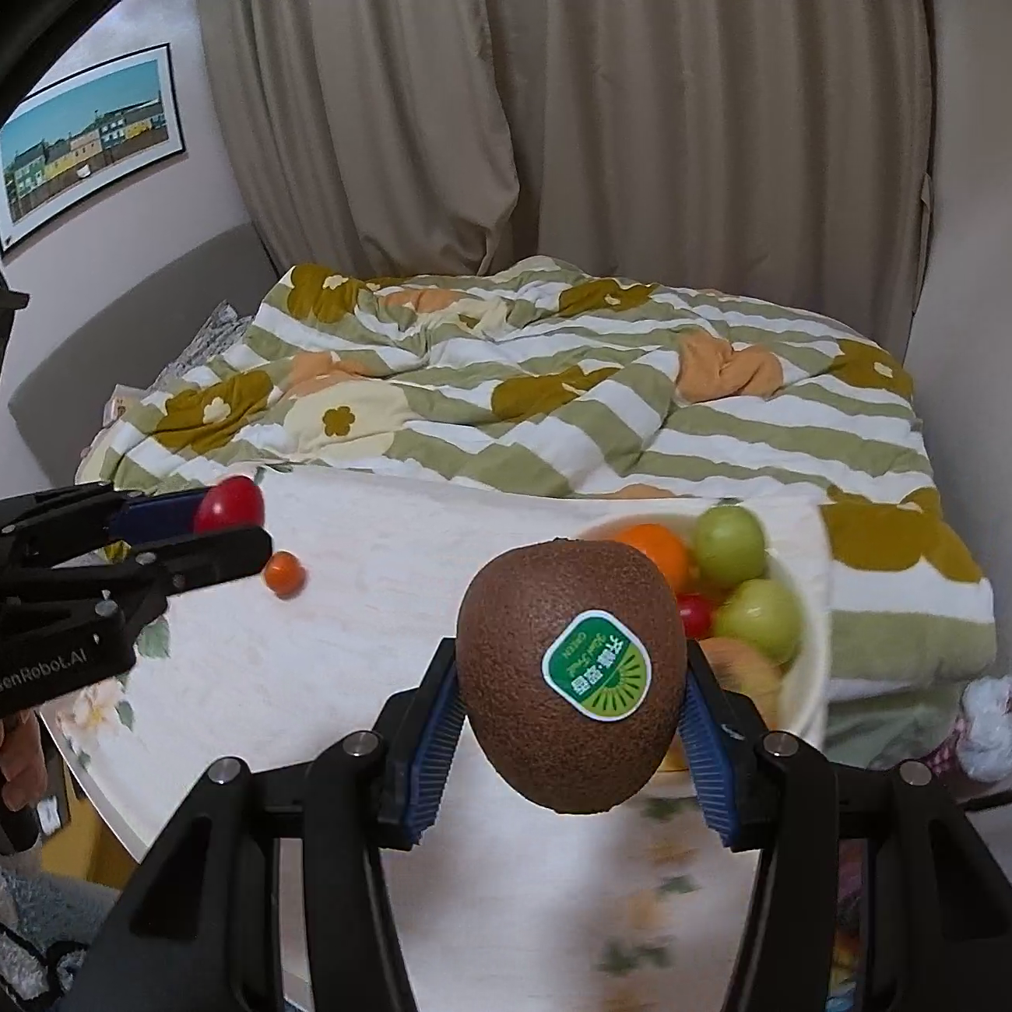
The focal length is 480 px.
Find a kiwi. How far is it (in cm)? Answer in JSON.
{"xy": [571, 697], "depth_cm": 8.5}
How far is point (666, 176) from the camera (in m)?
1.010
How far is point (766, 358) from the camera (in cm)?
81.5
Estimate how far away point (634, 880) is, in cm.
21.2
